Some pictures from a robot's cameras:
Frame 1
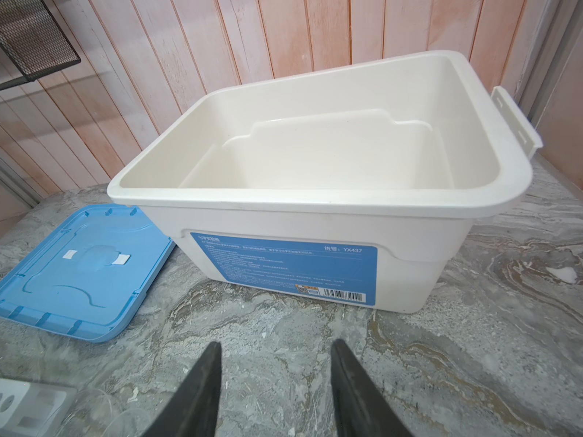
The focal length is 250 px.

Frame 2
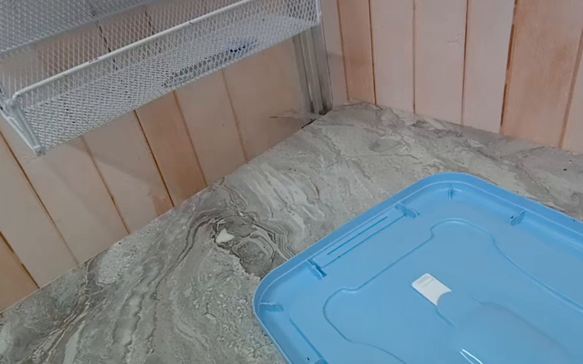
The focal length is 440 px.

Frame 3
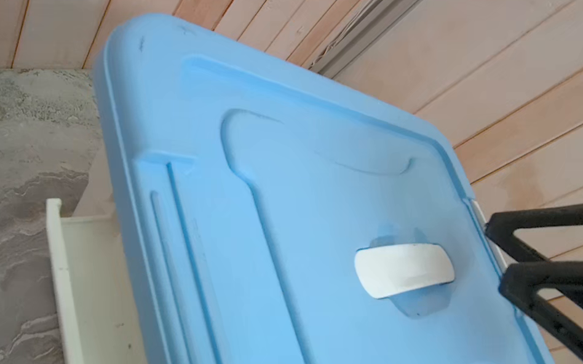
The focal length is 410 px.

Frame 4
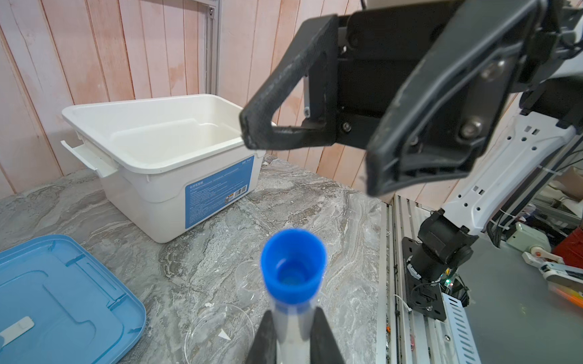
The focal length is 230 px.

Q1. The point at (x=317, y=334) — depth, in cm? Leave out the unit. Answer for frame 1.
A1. 26.9

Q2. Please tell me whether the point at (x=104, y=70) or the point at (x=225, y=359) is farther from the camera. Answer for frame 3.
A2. point at (x=104, y=70)

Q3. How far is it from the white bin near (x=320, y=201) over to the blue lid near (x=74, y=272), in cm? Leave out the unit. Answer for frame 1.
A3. 48.5

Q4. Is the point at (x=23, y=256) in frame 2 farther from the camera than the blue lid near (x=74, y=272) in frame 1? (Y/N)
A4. Y.

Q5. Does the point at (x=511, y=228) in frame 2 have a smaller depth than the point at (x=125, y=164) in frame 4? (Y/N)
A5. N.

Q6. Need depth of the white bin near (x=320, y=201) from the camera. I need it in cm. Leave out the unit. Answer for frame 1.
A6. 15.4

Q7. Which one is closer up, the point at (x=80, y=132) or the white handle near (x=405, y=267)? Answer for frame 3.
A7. white handle near (x=405, y=267)

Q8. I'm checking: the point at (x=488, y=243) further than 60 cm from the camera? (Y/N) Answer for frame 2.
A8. N.

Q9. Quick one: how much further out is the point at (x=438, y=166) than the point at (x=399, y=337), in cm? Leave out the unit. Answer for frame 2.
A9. 17.7

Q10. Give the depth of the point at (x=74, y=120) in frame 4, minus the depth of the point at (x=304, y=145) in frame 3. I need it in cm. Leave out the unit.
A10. 12.8

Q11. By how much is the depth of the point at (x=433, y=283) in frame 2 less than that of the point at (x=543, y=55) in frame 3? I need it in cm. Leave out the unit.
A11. 25.8

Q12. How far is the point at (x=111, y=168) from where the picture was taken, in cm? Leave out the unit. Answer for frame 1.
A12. 60.4

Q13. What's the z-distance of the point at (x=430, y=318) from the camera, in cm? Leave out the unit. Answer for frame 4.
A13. 41.6

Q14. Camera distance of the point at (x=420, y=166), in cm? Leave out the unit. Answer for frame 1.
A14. 32.3

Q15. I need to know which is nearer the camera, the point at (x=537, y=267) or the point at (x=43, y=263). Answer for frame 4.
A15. point at (x=43, y=263)

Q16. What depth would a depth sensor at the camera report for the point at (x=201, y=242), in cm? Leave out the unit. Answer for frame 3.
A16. 14.3

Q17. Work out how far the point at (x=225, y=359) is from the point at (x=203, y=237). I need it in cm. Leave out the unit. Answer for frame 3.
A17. 4.1

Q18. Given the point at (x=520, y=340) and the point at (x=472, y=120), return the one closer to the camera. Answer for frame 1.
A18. point at (x=472, y=120)

